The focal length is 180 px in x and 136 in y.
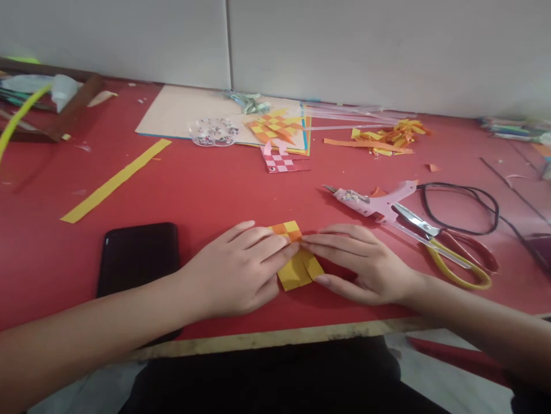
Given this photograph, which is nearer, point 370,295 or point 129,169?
point 370,295

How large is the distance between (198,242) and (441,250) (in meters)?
0.350

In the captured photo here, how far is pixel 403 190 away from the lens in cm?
28.9

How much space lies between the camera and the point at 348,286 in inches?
7.53

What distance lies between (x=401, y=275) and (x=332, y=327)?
0.369ft

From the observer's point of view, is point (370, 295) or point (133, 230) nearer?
point (370, 295)

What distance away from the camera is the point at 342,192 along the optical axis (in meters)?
0.283

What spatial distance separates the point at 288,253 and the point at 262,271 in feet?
0.153

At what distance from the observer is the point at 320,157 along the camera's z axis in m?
0.343

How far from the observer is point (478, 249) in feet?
0.956

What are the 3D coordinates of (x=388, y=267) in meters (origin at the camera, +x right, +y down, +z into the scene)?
(0.120, 0.085, 0.193)

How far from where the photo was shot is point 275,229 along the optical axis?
10.07 inches

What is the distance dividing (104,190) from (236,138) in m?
0.228

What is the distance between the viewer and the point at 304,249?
242 mm

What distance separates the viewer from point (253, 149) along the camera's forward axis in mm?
325

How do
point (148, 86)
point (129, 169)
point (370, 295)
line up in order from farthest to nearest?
1. point (148, 86)
2. point (129, 169)
3. point (370, 295)

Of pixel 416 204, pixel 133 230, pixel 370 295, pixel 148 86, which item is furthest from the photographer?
pixel 148 86

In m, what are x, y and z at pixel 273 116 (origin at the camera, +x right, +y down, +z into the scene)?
(-0.003, -0.252, 0.373)

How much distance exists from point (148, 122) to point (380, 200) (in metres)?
0.429

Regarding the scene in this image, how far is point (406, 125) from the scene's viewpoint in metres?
0.394

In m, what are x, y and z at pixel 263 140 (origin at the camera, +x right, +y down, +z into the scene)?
(-0.023, -0.165, 0.334)

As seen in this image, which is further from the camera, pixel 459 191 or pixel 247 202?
pixel 459 191

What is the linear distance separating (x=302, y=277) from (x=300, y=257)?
30 mm
